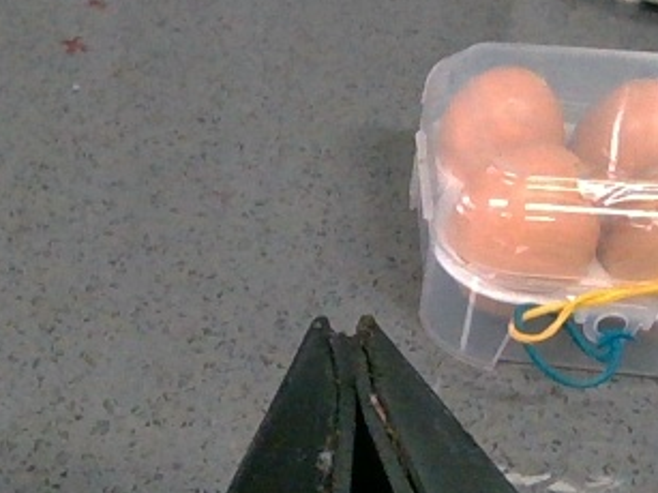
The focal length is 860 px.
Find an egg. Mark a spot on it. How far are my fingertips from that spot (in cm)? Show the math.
Where the fingertips would meet: pixel (328, 350), depth ≈ 10.2 cm
Egg: pixel (504, 108), depth ≈ 27.0 cm
Forward = object depth - fingertip depth = 27.0 - 10.2 = 16.8 cm
Right of the fingertips ≈ 7.0 cm
Down from the fingertips ≈ -4.1 cm
Distance = √(forward² + right² + down²) = √(16.8² + 7.0² + (-4.1)²) = 18.7 cm
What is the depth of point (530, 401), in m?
0.246
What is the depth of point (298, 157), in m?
0.343
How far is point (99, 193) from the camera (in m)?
0.316
